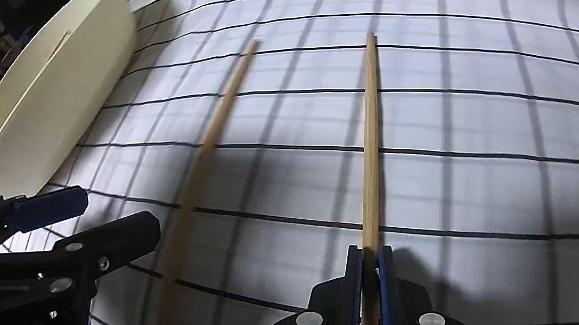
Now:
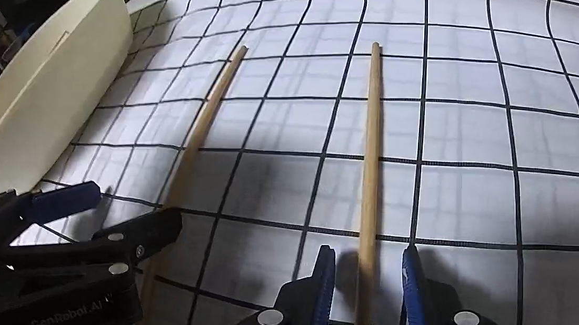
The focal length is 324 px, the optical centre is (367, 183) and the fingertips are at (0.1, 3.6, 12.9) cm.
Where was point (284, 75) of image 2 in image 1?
[300, 68]
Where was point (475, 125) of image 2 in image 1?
[498, 116]
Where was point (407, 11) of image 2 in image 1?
[423, 2]
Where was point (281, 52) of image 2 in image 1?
[295, 45]
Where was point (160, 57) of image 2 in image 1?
[168, 54]
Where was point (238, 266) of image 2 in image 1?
[264, 266]
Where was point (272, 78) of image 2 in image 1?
[287, 71]
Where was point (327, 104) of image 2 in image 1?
[346, 96]
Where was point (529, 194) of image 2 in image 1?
[558, 184]
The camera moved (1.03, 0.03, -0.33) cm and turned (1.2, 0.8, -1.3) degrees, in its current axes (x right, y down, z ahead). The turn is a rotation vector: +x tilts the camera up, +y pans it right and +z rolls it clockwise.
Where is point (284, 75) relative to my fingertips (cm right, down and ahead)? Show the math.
Same point in image 1: (300, 68)
Lens distortion: too large to triangulate
Depth ≈ 19.5 cm
Right of the camera ≈ -5.3 cm
Down from the camera ≈ -6.9 cm
From the fingertips = (right, down, depth) − fingertips = (-5.3, -6.9, 19.5) − (0.1, 3.6, 12.9) = (-5.4, -10.5, 6.6) cm
If I closed now, would that point be between the fingertips? no
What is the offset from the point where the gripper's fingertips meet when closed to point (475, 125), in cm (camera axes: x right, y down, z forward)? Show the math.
Same point in image 1: (498, 116)
Lens distortion: too large to triangulate
Depth ≈ 16.0 cm
Right of the camera ≈ 5.6 cm
Down from the camera ≈ -3.0 cm
From the fingertips = (right, down, depth) − fingertips = (5.6, -3.0, 16.0) − (0.1, 3.6, 12.9) = (5.5, -6.6, 3.1) cm
If I closed now, would that point be between the fingertips? no
